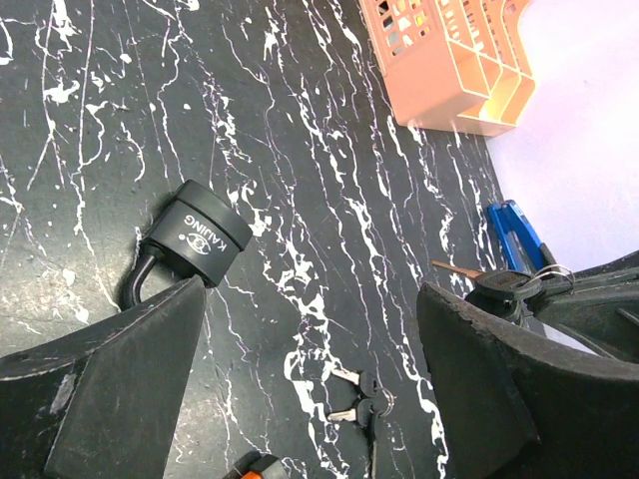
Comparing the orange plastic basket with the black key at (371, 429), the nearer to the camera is the black key.
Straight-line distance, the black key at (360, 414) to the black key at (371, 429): 1.6 cm.
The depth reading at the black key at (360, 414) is 32.4 cm.
